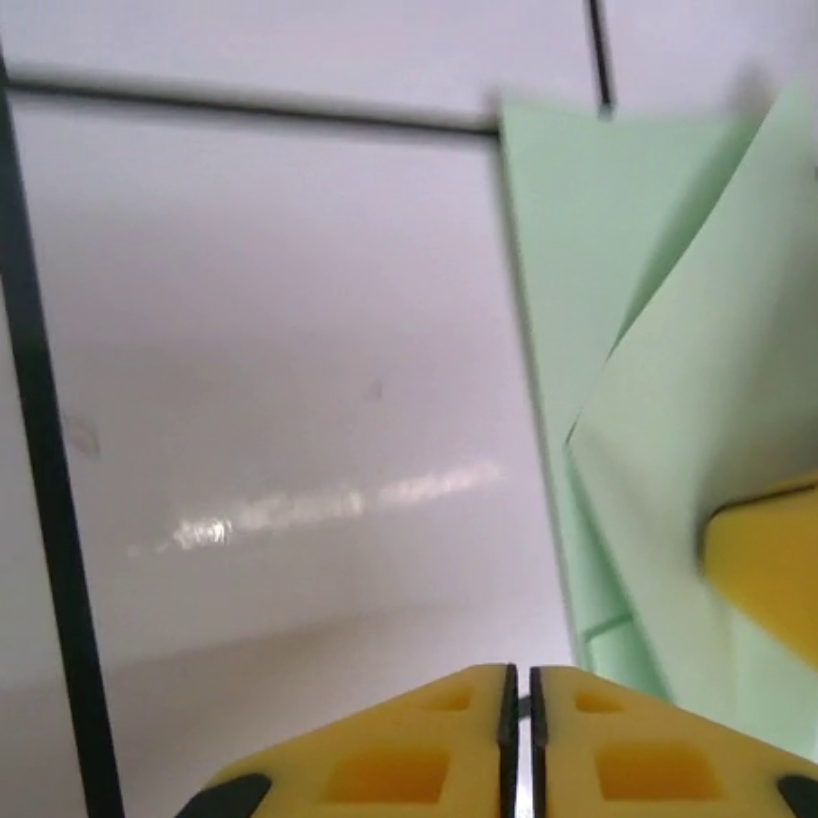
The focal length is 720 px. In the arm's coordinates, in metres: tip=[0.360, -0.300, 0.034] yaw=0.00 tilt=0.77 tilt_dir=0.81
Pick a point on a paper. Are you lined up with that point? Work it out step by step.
Paper: pixel (717, 401)
Where the gripper would land if it went straight down: (434, 656)
Gap right in the image ≈ 0.066 m
Gap up in the image ≈ 0.046 m
Image right, in the arm's axes = (cos(yaw), sin(yaw)) = (cos(0.00), sin(0.00)) = (1.000, 0.000)
Image up, in the arm's axes = (-sin(yaw), cos(yaw)) = (0.000, 1.000)
Move = gap right × image right + gap up × image up = 0.066 × (1.000, 0.000) + 0.046 × (0.000, 1.000) = (0.066, 0.046) m
Target = tip + move = (0.360, -0.300) + (0.066, 0.046) = (0.426, -0.254) m
Distance to move = √(0.066² + 0.046²) = 0.080 m
Lined up (within 0.02 m)? 0.080 ≥ 0.02, so no
